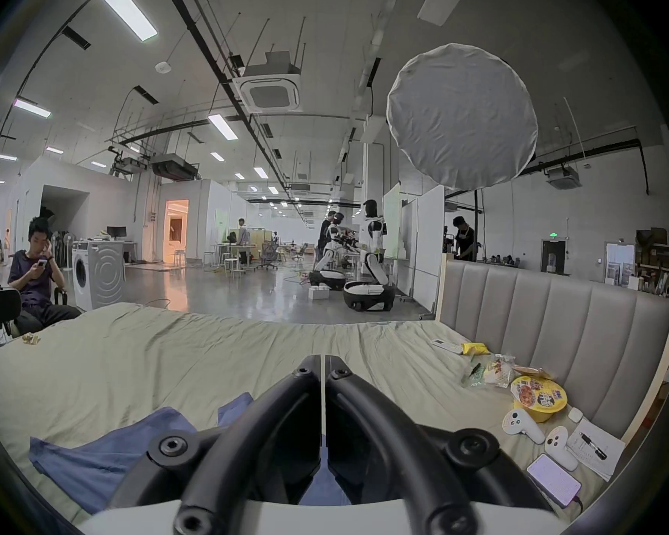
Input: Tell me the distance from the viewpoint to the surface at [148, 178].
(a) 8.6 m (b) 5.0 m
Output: b
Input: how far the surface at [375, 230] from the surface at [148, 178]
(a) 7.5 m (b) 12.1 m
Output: a
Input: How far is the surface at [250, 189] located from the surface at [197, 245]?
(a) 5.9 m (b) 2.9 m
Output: b
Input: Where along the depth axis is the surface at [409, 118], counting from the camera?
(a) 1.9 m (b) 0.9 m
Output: b
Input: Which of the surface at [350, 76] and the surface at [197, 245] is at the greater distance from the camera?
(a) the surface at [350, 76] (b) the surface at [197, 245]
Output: b
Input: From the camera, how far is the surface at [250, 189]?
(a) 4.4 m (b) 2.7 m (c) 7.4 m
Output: c
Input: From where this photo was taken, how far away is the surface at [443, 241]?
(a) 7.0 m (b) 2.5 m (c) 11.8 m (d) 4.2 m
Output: b
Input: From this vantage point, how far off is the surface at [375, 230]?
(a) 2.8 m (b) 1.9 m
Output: a
